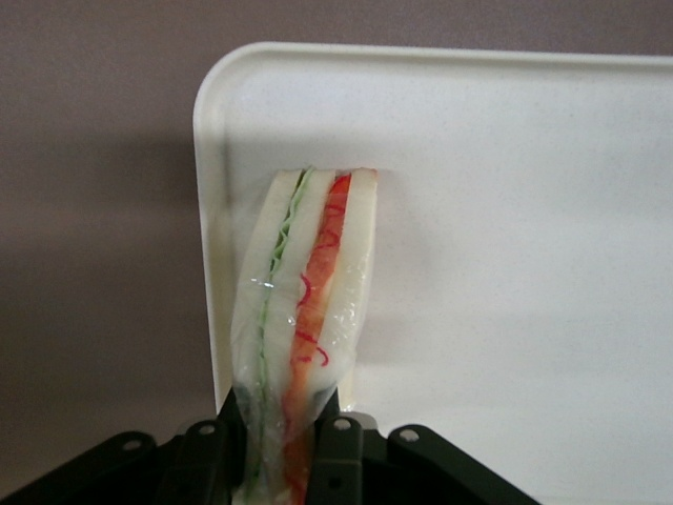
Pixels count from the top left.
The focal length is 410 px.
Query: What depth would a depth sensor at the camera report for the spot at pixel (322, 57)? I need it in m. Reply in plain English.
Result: That's 0.177 m.
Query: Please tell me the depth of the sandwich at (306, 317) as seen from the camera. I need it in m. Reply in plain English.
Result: Approximately 0.132 m.
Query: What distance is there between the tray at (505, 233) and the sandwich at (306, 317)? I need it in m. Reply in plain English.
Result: Straight line: 0.119 m.
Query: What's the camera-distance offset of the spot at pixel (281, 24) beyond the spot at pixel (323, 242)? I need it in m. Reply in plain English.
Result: I'd say 0.028 m.
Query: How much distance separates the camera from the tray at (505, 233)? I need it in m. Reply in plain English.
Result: 0.200 m.
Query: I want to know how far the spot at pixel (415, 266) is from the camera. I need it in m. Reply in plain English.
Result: Close to 0.207 m.
